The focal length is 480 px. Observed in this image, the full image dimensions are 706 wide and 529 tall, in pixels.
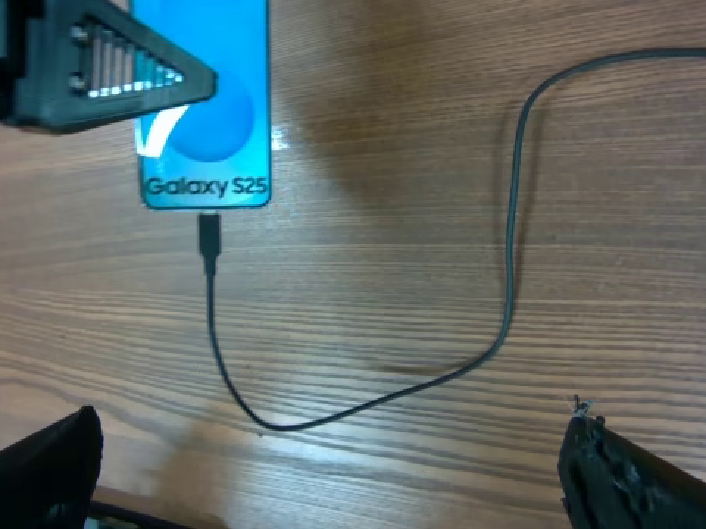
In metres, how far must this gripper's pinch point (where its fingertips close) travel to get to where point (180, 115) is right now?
0.20

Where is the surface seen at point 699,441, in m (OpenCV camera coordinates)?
(0.206, 0.106, 0.291)

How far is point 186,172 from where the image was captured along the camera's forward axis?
24.9cm

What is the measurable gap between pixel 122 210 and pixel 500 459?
0.38m

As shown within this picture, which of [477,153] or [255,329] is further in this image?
[255,329]

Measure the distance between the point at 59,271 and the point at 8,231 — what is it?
0.09 meters

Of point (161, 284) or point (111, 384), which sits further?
point (111, 384)

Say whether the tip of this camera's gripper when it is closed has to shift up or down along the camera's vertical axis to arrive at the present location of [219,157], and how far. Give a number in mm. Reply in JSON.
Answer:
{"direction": "up", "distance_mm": 92}

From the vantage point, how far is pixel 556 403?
317mm

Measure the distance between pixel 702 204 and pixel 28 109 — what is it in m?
0.34

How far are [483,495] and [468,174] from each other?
0.23m

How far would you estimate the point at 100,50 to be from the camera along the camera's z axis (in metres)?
0.21

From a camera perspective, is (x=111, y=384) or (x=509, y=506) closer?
(x=509, y=506)

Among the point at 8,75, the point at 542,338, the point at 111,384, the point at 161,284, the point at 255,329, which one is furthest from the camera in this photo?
the point at 111,384

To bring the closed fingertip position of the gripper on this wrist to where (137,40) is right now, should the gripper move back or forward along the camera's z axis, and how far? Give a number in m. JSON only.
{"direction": "forward", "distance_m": 0.120}

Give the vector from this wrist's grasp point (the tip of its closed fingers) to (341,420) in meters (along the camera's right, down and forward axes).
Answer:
(-0.005, 0.090, 0.283)

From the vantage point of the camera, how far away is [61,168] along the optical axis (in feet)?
1.50

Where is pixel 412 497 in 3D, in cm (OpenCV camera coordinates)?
(4.5, 17.8, 36.5)

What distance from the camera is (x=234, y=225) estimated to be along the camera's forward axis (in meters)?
0.39

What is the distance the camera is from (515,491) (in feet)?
1.10

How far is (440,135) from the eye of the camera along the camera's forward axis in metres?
0.32

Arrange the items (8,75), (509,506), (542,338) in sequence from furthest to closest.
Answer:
1. (509,506)
2. (542,338)
3. (8,75)

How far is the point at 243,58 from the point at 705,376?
31.7cm

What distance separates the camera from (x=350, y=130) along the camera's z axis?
1.121 feet

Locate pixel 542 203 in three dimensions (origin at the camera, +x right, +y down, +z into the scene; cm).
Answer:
(11.8, -3.8, 30.3)

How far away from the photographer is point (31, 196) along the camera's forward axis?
0.48 meters

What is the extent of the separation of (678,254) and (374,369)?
0.21m
